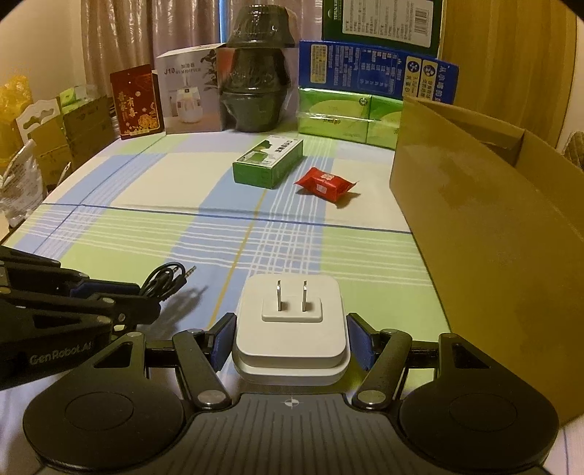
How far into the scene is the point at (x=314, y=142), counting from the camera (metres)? 0.456 m
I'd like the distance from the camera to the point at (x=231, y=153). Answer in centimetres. 42.0 cm
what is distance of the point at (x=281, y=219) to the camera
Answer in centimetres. 28.8 cm
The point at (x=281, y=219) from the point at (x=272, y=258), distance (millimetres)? 58 mm
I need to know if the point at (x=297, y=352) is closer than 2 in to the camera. no
